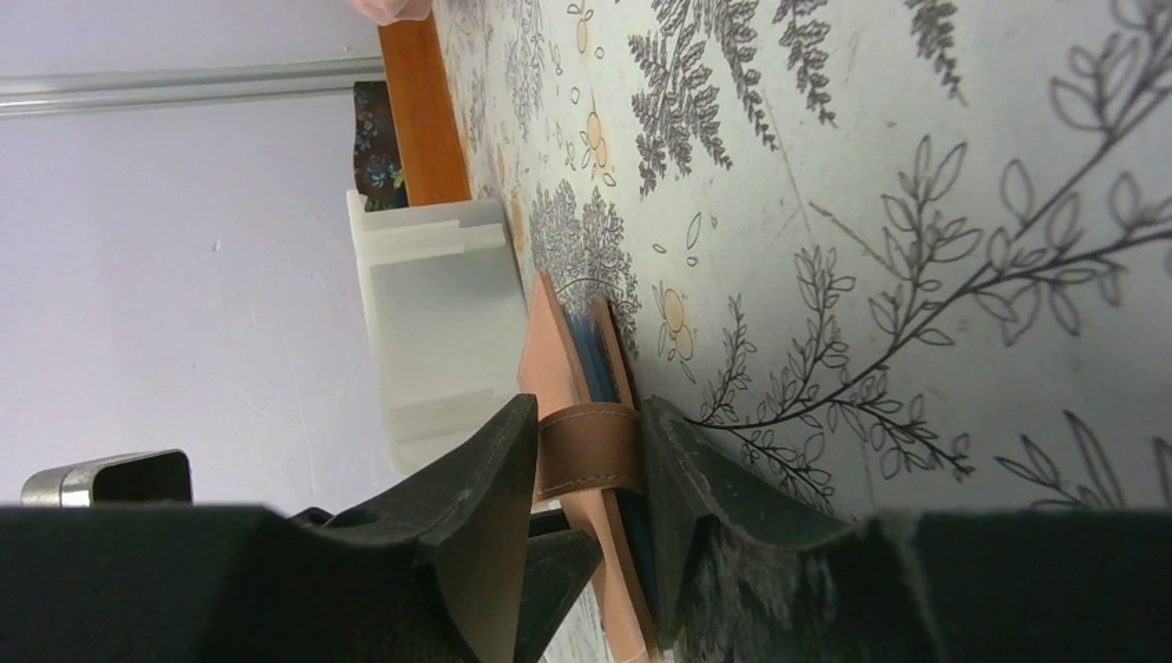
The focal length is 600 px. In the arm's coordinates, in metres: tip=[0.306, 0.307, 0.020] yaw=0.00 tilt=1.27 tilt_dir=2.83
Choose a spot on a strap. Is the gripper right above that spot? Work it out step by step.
Strap: at (588, 452)
Going straight down, the gripper lands at: (588, 411)
Offset right in the picture ≈ 0.011 m
Offset up in the picture ≈ -0.002 m
Picture right, in the arm's axes = (cos(yaw), sin(yaw)) = (cos(0.00), sin(0.00)) = (1.000, 0.000)
Picture up, in the arm's axes = (-sin(yaw), cos(yaw)) = (0.000, 1.000)
Move = offset right · picture right + offset up · picture up = 0.011 · (1.000, 0.000) + (-0.002) · (0.000, 1.000) = (0.011, -0.002) m
Target = tip + move = (0.306, 0.307) + (0.011, -0.002) = (0.317, 0.305) m
Length of the move = √(0.011² + (-0.002)²) = 0.011 m
Lined up (within 0.02 m)? 0.011 < 0.02, so yes
